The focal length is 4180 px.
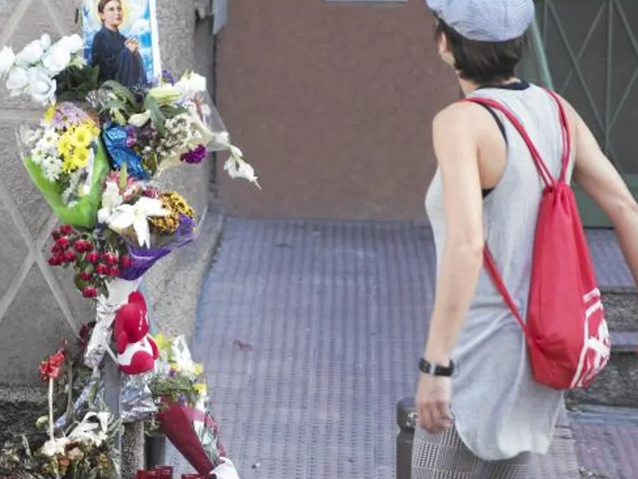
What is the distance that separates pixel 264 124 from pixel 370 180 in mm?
597

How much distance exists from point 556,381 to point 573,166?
27.7 inches

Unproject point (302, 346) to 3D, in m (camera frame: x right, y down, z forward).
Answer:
(-0.06, 0.42, 16.63)

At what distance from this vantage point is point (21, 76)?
11.1 metres

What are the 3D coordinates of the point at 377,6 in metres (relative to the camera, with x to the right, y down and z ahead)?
(0.29, -1.14, 20.59)

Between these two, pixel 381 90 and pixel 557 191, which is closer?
pixel 557 191

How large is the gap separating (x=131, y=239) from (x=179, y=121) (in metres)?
0.36

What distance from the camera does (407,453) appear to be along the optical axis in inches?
442

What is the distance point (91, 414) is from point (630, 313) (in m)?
6.50

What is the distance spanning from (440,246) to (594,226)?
468 inches

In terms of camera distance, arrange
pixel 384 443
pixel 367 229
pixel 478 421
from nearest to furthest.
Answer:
pixel 478 421, pixel 384 443, pixel 367 229

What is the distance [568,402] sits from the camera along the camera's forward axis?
1753 cm

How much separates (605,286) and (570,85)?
124 inches

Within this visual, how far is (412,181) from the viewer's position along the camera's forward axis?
2077cm

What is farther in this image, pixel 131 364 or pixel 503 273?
pixel 131 364

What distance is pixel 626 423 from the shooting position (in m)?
17.1

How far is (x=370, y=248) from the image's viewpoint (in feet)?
64.6

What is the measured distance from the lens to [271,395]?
1551 centimetres

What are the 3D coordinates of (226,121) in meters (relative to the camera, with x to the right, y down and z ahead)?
(-0.46, -0.58, 20.71)

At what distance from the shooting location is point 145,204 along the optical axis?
11254mm

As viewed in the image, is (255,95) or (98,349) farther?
(255,95)

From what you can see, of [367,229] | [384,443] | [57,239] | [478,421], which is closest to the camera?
[478,421]

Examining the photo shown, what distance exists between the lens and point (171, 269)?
1606cm
